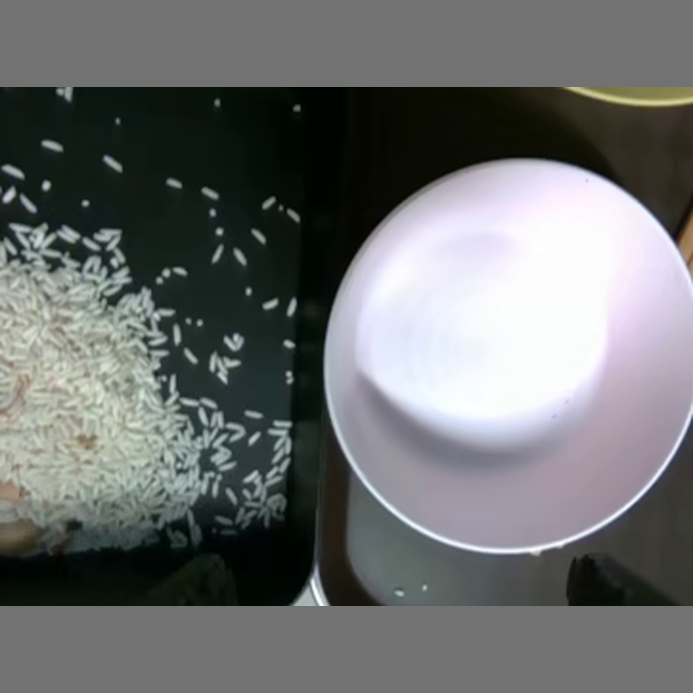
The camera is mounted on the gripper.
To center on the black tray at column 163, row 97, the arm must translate left.
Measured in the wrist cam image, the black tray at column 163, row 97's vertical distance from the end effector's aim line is 6.2 centimetres up.
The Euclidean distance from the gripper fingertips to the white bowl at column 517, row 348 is 14.9 centimetres.
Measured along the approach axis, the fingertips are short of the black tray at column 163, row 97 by 15.1 centimetres.
